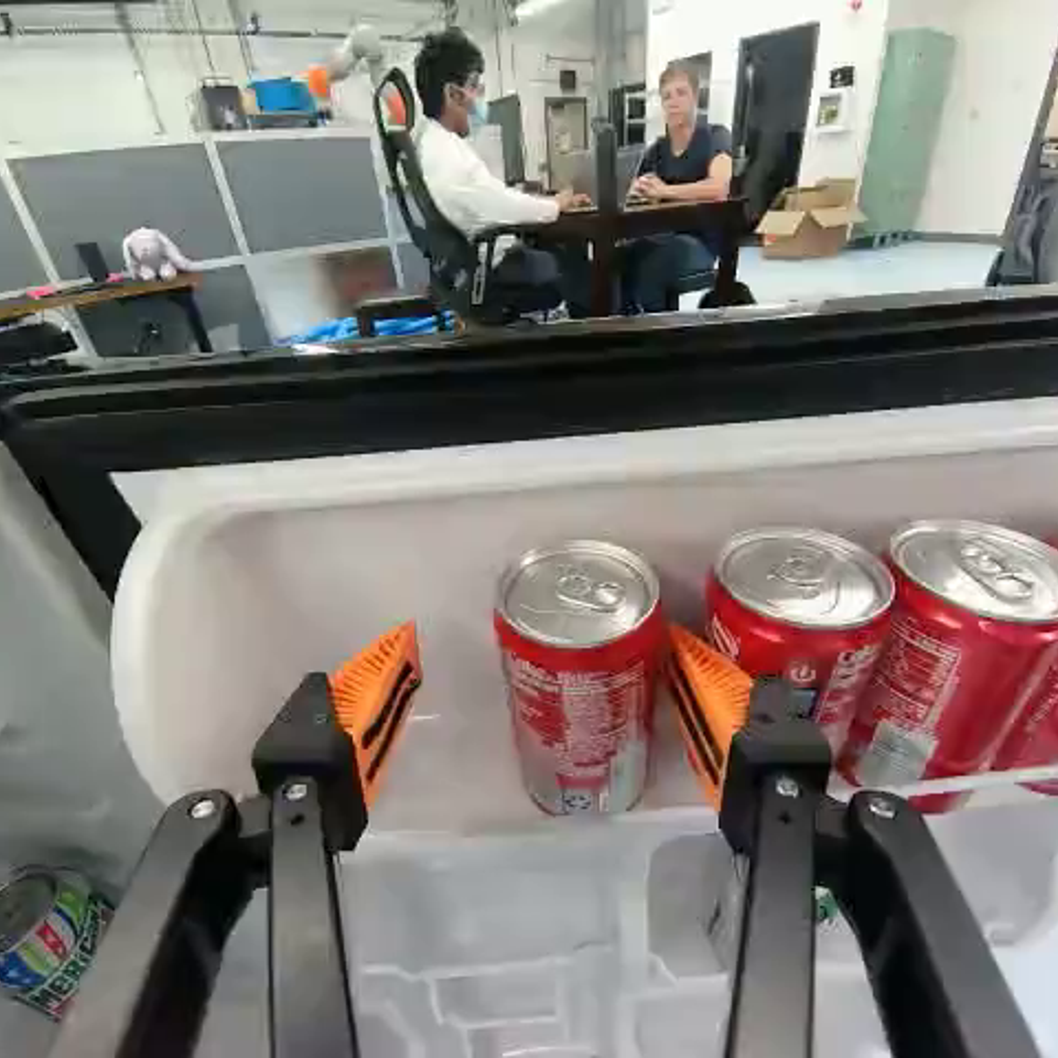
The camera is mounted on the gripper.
1. In the real world, how wide is the endmost can?
approx. 53 mm
